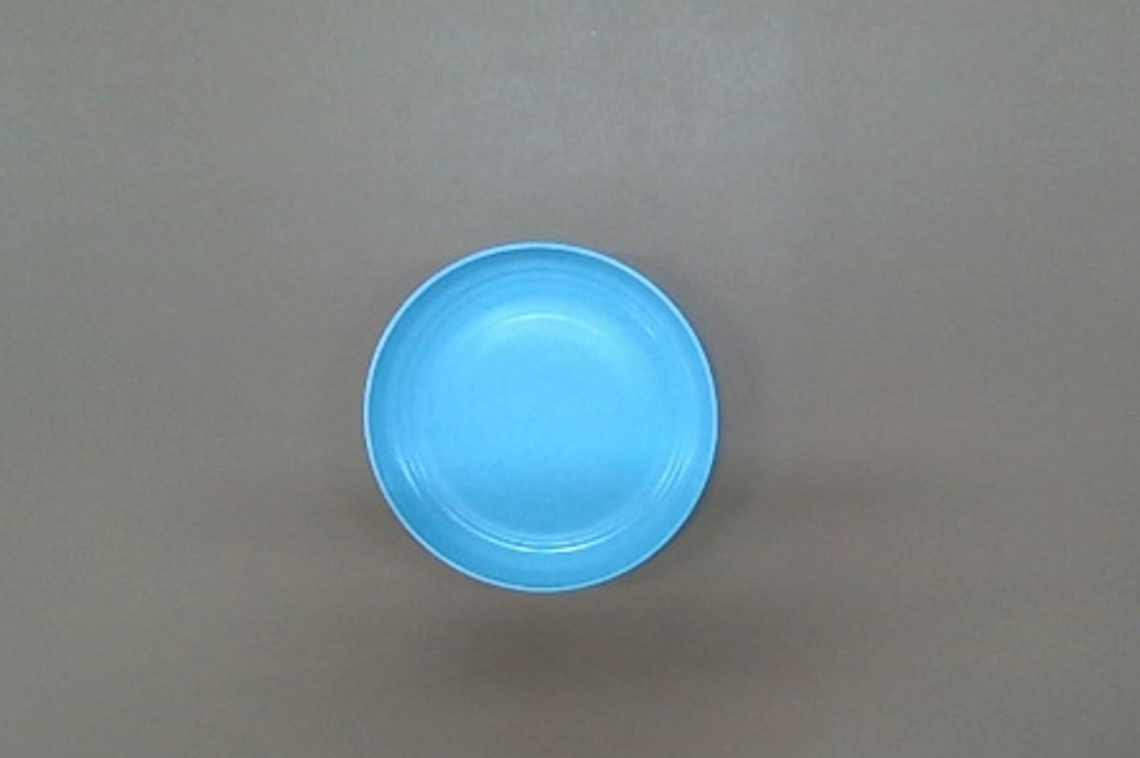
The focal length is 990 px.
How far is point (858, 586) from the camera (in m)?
0.592
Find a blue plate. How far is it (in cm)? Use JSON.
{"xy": [538, 382], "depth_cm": 55.9}
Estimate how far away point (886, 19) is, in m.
0.520
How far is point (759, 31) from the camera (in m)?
0.523
